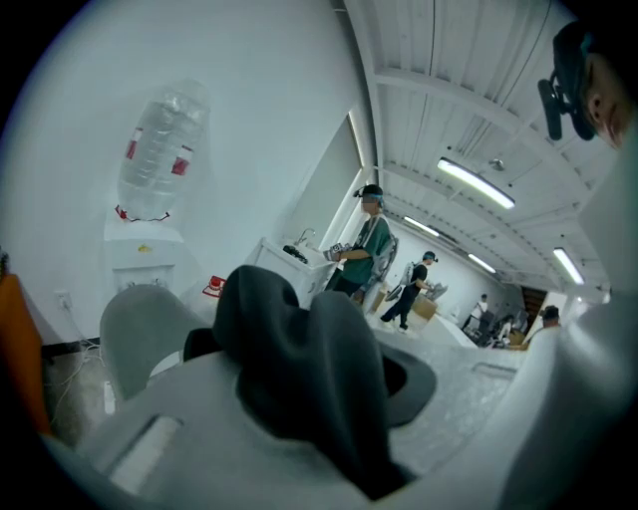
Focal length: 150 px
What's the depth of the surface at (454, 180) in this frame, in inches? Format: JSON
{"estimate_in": 81.7}
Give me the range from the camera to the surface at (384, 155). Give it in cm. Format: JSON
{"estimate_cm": 261.1}
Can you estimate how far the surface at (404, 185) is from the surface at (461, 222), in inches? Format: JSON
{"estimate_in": 75.5}
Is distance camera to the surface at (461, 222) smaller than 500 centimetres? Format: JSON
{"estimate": true}
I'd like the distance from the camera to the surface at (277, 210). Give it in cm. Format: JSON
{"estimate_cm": 126.9}
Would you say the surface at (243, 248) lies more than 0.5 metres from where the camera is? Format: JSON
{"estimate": true}
